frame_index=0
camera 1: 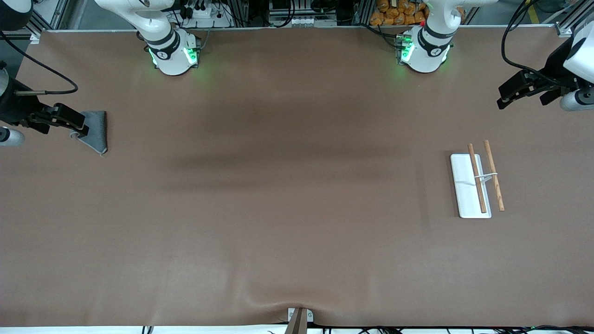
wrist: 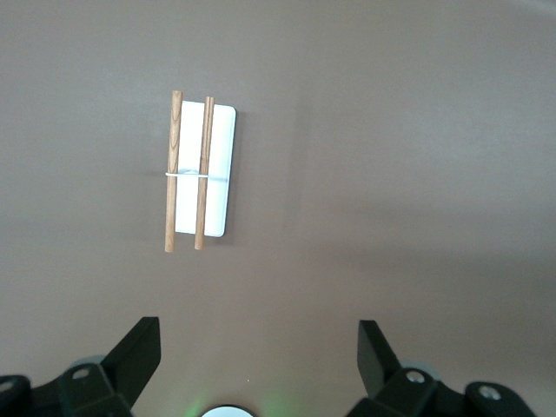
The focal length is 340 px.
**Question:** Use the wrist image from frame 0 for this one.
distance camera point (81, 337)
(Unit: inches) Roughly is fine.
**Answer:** 27 inches.

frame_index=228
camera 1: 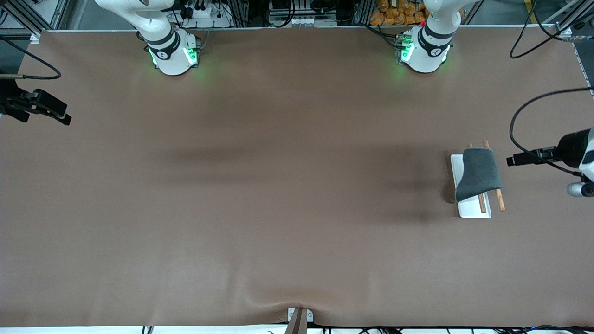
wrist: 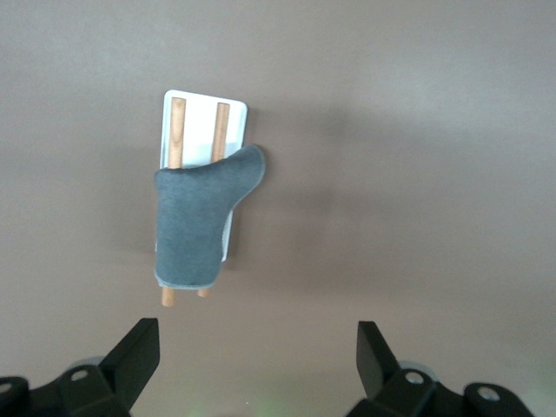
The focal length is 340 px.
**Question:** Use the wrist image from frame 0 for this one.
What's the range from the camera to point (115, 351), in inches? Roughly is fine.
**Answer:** 5 inches.

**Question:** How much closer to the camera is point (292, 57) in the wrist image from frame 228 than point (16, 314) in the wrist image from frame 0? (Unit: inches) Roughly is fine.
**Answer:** 9 inches.

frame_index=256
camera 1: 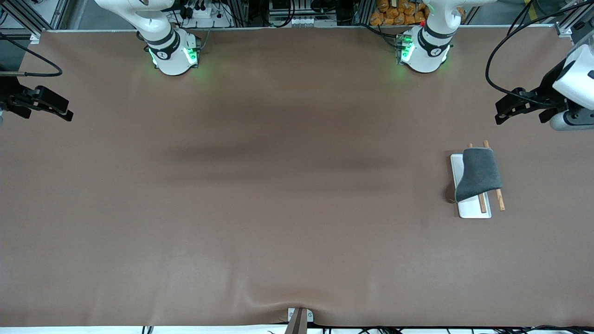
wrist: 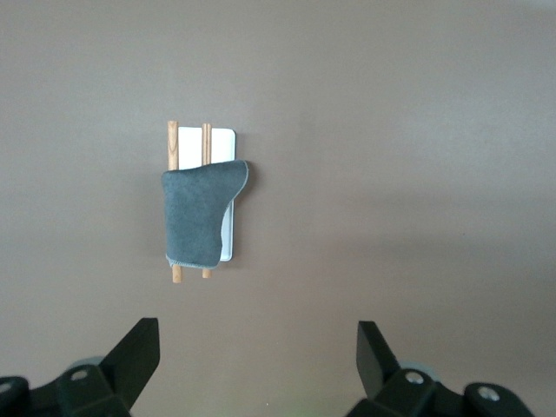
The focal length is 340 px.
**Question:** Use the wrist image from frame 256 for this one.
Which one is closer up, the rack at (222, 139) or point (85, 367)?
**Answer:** Point (85, 367).

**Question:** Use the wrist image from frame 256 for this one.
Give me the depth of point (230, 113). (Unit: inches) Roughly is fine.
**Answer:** 23 inches.

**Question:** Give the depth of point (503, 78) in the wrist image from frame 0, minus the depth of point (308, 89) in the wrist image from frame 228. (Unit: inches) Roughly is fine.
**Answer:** 5 inches.

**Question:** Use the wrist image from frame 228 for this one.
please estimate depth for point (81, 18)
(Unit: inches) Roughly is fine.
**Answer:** 16 inches.

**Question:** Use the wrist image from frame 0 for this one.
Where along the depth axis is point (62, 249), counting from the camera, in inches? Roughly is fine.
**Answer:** 26 inches.

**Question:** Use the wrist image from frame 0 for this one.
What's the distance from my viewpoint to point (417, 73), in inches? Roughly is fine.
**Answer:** 23 inches.

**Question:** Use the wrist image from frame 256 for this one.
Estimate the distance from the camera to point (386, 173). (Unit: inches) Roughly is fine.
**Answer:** 24 inches.

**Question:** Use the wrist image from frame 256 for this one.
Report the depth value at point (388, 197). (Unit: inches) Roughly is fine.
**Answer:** 24 inches.

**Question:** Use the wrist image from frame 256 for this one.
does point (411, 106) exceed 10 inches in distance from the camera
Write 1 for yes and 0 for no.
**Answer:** 1

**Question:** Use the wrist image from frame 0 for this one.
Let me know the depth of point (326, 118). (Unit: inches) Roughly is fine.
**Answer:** 24 inches.

